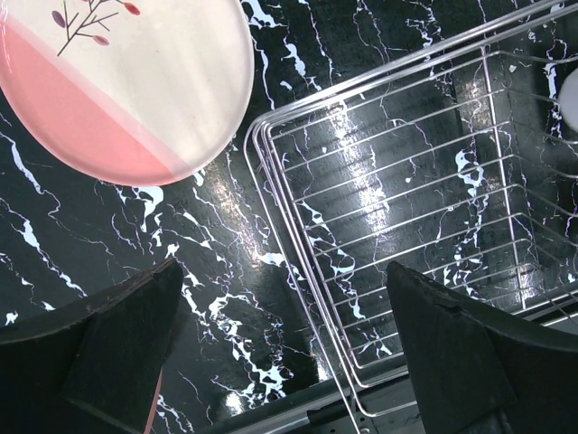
> What's the camera depth reading for pixel (262, 14)?
a) 29.5 cm b) 109.1 cm c) 56.8 cm d) 209.7 cm
a
> Please give distance of pixel (63, 200) from the pink-and-cream plate at (127, 81).
a) 27.8 cm b) 2.9 cm c) 6.2 cm d) 13.1 cm
d
> Say the depth of the pink-and-cream plate at (127, 81).
a) 15.8 cm b) 29.8 cm
b
> Estimate how far from the lens pixel (362, 164) is.
a) 34.3 cm b) 59.4 cm c) 102.9 cm
a
> Need depth of pixel (163, 109) from the camera.
a) 55.3 cm b) 30.7 cm c) 9.4 cm d) 17.0 cm
b
> Give the 3D distance separating pixel (163, 109) and pixel (99, 400).
a) 27.1 cm b) 53.7 cm c) 210.5 cm d) 106.3 cm
a
